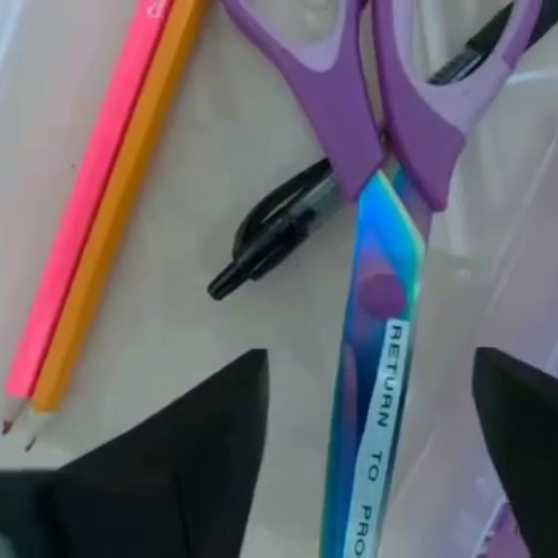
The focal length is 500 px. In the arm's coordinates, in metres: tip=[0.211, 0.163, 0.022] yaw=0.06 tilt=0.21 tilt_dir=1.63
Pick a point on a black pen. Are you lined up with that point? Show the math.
Black pen: at (287, 230)
Going straight down, the gripper lands at: (368, 366)
Gap right in the picture ≈ -0.018 m
Gap up in the picture ≈ 0.028 m
Picture right, in the arm's axes = (cos(yaw), sin(yaw)) = (cos(0.06), sin(0.06)) = (0.998, 0.060)
Picture up, in the arm's axes = (-sin(yaw), cos(yaw)) = (-0.060, 0.998)
Move = gap right × picture right + gap up × picture up = -0.018 × (0.998, 0.060) + 0.028 × (-0.060, 0.998) = (-0.020, 0.027) m
Target = tip + move = (0.211, 0.163) + (-0.020, 0.027) = (0.191, 0.190) m
Length of the move = √((-0.020)² + 0.027²) = 0.034 m
Lined up (within 0.02 m)? 0.034 ≥ 0.02, so no
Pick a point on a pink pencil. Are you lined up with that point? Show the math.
Pink pencil: at (89, 202)
Going straight down, the gripper lands at: (368, 366)
Gap right in the picture ≈ -0.070 m
Gap up in the picture ≈ 0.035 m
Picture right, in the arm's axes = (cos(yaw), sin(yaw)) = (cos(0.06), sin(0.06)) = (0.998, 0.060)
Picture up, in the arm's axes = (-sin(yaw), cos(yaw)) = (-0.060, 0.998)
Move = gap right × picture right + gap up × picture up = -0.070 × (0.998, 0.060) + 0.035 × (-0.060, 0.998) = (-0.072, 0.031) m
Target = tip + move = (0.211, 0.163) + (-0.072, 0.031) = (0.139, 0.194) m
Length of the move = √((-0.072)² + 0.031²) = 0.078 m
Lined up (within 0.02 m)? 0.078 ≥ 0.02, so no
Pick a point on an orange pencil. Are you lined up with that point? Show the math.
Orange pencil: at (118, 233)
Going straight down, the gripper lands at: (368, 366)
Gap right in the picture ≈ -0.063 m
Gap up in the picture ≈ 0.028 m
Picture right, in the arm's axes = (cos(yaw), sin(yaw)) = (cos(0.06), sin(0.06)) = (0.998, 0.060)
Picture up, in the arm's axes = (-sin(yaw), cos(yaw)) = (-0.060, 0.998)
Move = gap right × picture right + gap up × picture up = -0.063 × (0.998, 0.060) + 0.028 × (-0.060, 0.998) = (-0.065, 0.024) m
Target = tip + move = (0.211, 0.163) + (-0.065, 0.024) = (0.146, 0.187) m
Length of the move = √((-0.065)² + 0.024²) = 0.069 m
Lined up (within 0.02 m)? 0.069 ≥ 0.02, so no
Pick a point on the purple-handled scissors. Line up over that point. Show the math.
Purple-handled scissors: at (369, 233)
Going straight down, the gripper lands at: (368, 366)
Gap right in the picture ≈ 0.000 m
Gap up in the picture ≈ 0.029 m
Picture right, in the arm's axes = (cos(yaw), sin(yaw)) = (cos(0.06), sin(0.06)) = (0.998, 0.060)
Picture up, in the arm's axes = (-sin(yaw), cos(yaw)) = (-0.060, 0.998)
Move = gap right × picture right + gap up × picture up = 0.000 × (0.998, 0.060) + 0.029 × (-0.060, 0.998) = (-0.002, 0.029) m
Target = tip + move = (0.211, 0.163) + (-0.002, 0.029) = (0.209, 0.192) m
Length of the move = √((-0.002)² + 0.029²) = 0.029 m
Lined up already (within 0.02 m)? 0.029 ≥ 0.02, so no
